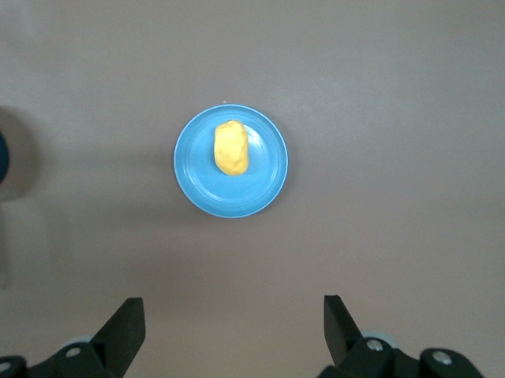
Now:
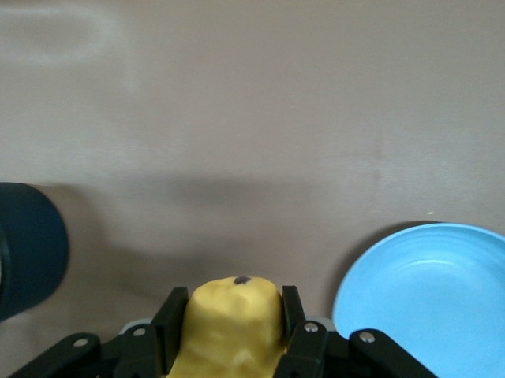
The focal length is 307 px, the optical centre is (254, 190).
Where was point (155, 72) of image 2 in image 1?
[46, 21]
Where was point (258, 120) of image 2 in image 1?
[120, 52]
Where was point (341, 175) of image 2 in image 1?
[174, 83]
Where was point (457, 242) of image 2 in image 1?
[237, 116]
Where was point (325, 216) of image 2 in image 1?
[168, 109]
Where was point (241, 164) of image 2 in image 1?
[114, 81]
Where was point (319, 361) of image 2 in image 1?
on the gripper
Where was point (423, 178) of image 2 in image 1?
[219, 81]
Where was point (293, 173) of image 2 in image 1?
[146, 85]
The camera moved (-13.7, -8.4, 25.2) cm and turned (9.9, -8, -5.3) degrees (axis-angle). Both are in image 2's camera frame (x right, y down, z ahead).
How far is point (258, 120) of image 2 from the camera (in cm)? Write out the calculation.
Same point in image 1: (120, 52)
Lens distortion: small
Without the rotation = (120, 52) rotated by (-9.9, 8, 5.3) degrees = (184, 108)
Parallax in x = 184 - 258 = -74 px
Pixels from centre = 184 - 254 = -70 px
Depth = (focal length × move right - pixels from centre × move ahead) / parallax = (307 × (-13.7) - (-70) × 25.2) / (-74) = (-4205.9 - (-1764)) / (-74) = -2441.9 / (-74) = 33.0 cm
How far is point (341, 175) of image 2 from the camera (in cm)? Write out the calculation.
Same point in image 1: (174, 83)
Lens distortion: small
Without the rotation = (174, 83) rotated by (-9.9, 8, 5.3) degrees = (228, 137)
Parallax in x = 228 - 341 = -113 px
Pixels from centre = 228 - 254 = -26 px
Depth = (focal length × move right - pixels from centre × move ahead) / parallax = (307 × (-13.7) - (-26) × 25.2) / (-113) = (-4205.9 - (-655.2)) / (-113) = -3550.7 / (-113) = 31.4 cm
